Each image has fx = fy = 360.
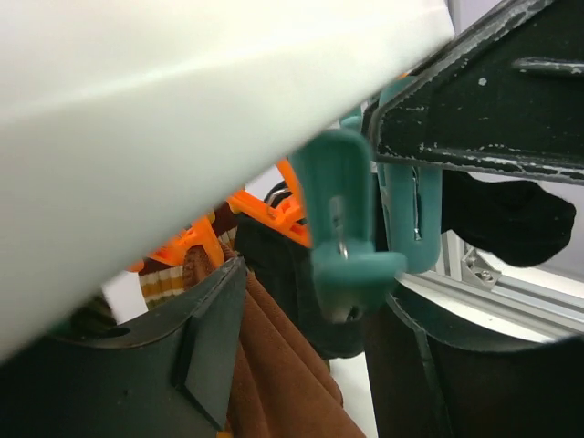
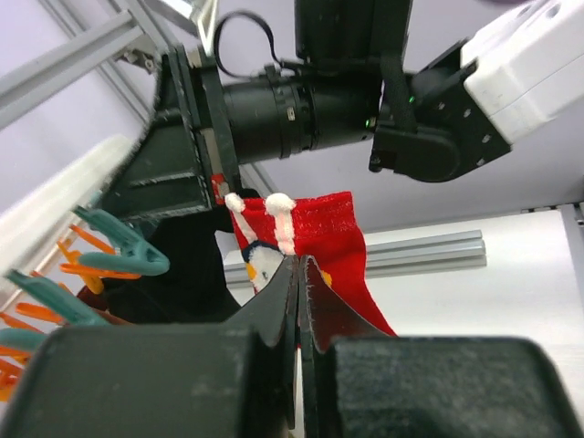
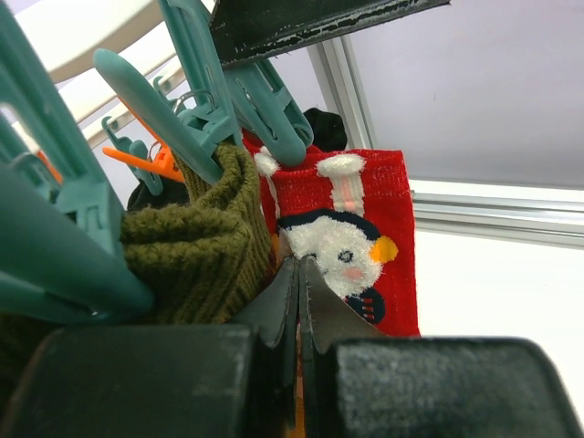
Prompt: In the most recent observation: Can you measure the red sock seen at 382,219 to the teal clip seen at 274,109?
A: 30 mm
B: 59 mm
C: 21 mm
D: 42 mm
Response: B

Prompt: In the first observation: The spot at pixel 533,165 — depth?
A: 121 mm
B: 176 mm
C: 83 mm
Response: C

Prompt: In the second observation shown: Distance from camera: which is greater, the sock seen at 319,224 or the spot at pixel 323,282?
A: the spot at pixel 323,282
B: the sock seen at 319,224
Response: B

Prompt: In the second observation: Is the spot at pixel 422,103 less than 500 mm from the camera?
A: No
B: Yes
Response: B

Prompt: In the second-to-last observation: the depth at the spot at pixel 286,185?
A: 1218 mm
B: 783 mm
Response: B

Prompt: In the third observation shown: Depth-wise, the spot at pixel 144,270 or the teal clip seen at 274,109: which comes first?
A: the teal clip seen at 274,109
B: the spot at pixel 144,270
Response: B

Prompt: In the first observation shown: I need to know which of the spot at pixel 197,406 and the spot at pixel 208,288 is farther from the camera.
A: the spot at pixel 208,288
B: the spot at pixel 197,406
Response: A

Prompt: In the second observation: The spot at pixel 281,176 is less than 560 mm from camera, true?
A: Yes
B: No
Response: B

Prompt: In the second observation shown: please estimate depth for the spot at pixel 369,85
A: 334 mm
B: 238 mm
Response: B

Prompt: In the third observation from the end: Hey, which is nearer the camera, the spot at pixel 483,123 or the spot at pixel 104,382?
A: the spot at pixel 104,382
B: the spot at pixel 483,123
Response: A

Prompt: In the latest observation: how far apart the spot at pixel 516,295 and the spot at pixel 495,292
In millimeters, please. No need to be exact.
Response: 23 mm

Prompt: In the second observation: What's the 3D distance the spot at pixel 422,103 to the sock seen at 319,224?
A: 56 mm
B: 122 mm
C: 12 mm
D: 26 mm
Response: B

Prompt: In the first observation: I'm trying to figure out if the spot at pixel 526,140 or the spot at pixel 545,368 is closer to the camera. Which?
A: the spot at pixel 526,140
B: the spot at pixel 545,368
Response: B

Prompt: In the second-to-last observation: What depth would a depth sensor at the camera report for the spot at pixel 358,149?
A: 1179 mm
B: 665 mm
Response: B

